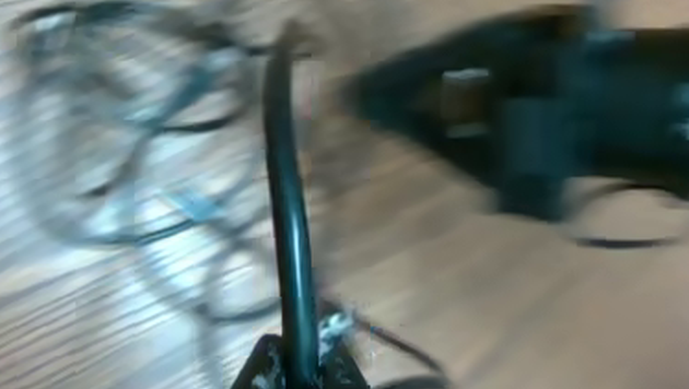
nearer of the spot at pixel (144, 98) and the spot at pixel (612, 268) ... spot at pixel (144, 98)
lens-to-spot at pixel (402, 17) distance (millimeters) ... 385
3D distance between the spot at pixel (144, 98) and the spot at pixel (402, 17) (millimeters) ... 173
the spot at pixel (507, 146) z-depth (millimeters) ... 218
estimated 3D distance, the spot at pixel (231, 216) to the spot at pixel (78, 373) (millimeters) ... 107
